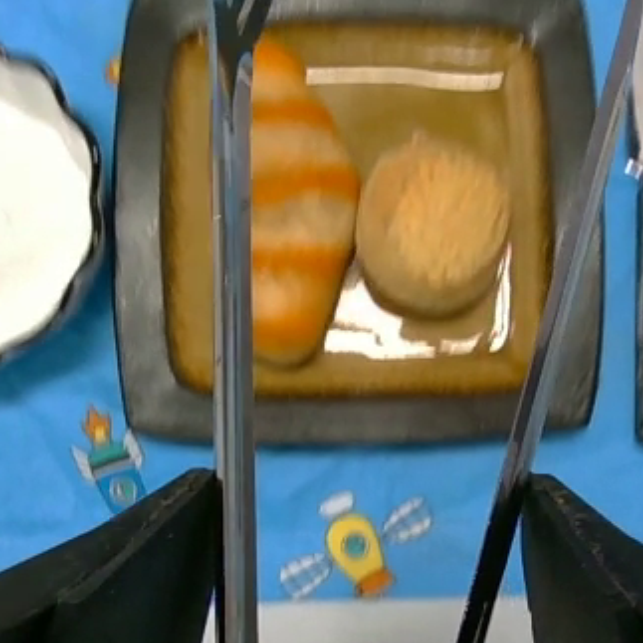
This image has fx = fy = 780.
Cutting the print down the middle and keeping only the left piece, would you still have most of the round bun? no
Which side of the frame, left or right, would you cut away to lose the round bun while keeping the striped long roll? right
